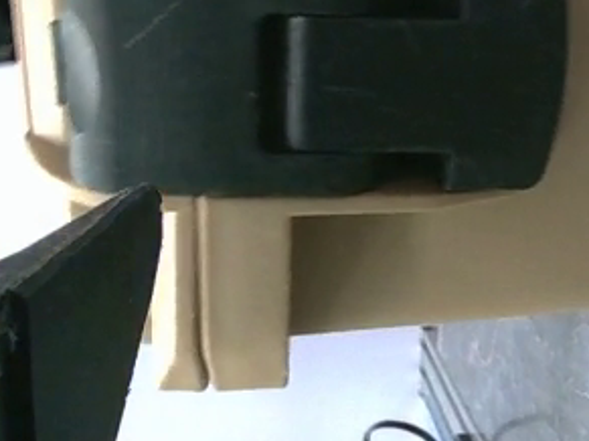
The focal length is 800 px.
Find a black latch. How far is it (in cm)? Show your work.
Position in the image: (213, 77)
Opposite edges: (59, 70), (563, 87)
Size in pixels = √((563 - 59)² + (87 - 70)²) = 504 px
Real size ≈ 10.8 cm
Depth = focal length × real size / size in pixels = 800 × 10.8 / 504 = 17.1 cm
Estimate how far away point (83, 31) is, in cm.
16.0
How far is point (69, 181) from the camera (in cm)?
17.5
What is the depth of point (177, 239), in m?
0.175
